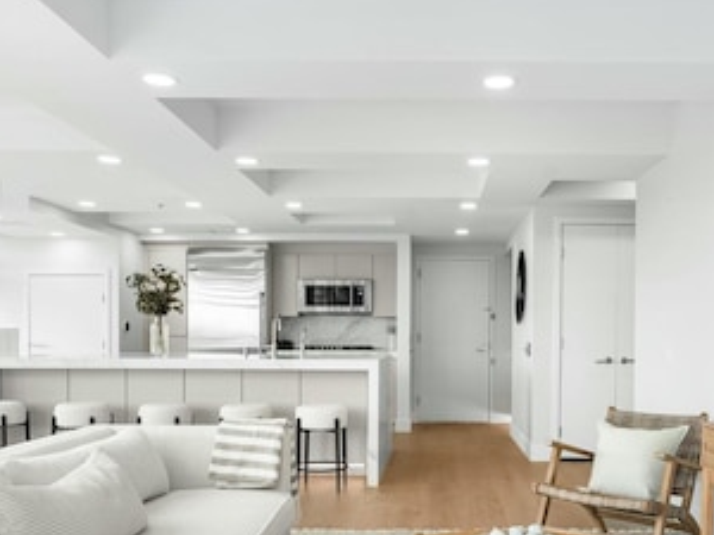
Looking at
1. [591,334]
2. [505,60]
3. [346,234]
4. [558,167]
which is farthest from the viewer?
[346,234]

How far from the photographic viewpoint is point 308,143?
464 cm

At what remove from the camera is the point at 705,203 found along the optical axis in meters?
3.72

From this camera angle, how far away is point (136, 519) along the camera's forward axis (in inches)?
100

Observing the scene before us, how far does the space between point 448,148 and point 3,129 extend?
2985 millimetres

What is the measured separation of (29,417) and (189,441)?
3.33 meters

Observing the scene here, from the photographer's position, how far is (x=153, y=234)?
902 centimetres

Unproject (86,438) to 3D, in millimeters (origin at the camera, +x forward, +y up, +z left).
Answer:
(3272, -779, 1186)

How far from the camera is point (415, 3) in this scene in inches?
121

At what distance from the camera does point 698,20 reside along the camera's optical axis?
9.62 ft

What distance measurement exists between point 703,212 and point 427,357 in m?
5.70

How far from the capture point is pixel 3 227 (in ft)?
27.2

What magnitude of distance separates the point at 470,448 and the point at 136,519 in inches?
192

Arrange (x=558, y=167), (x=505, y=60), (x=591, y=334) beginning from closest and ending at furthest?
(x=505, y=60), (x=558, y=167), (x=591, y=334)

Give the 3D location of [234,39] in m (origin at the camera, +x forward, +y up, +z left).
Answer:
(3.17, 0.94, 0.49)

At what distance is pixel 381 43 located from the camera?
3.05 metres

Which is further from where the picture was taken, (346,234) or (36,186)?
(346,234)

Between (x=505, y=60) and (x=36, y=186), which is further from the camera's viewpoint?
(x=36, y=186)

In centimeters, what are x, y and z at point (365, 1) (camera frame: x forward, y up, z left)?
(311, 110, -6)

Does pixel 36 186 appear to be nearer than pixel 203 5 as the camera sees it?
No

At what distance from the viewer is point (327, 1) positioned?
3.14 metres

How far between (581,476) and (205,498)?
3.60 m

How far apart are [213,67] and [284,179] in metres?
3.00
